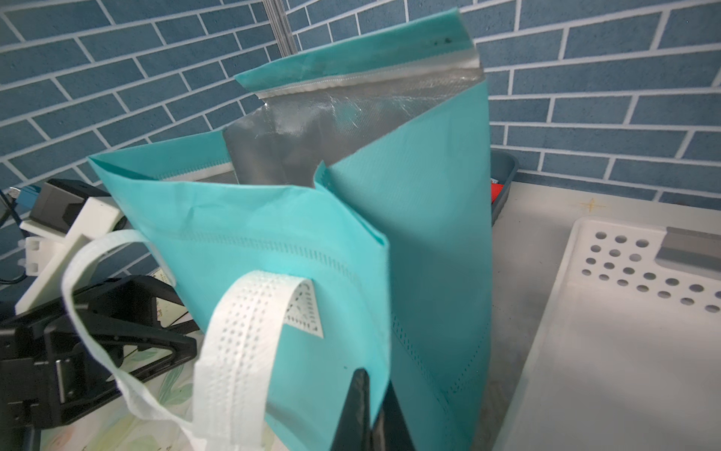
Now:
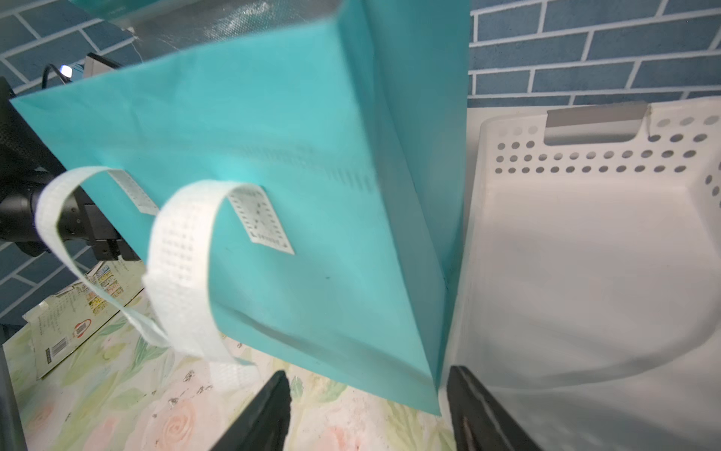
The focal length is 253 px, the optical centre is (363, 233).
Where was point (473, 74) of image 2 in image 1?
[541, 152]
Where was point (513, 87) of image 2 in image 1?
[587, 171]
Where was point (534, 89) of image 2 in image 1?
[612, 177]
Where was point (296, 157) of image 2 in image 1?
moved
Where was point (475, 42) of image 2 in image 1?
[549, 122]
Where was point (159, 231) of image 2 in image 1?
moved
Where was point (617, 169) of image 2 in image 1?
out of view
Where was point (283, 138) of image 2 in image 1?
moved
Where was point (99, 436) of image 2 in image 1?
out of view
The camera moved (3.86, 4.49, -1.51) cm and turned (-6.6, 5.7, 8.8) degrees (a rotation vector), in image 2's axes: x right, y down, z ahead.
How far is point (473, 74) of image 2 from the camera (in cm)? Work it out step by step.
Match in image 1: (541, 152)
Lens distortion: small, but non-square pixels can throw off triangulation
Estimated depth ≈ 47.5 cm
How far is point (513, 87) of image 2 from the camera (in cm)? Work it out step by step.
Match in image 1: (587, 171)
Lens distortion: small, but non-square pixels can throw off triangulation
Estimated depth ≈ 45.1 cm
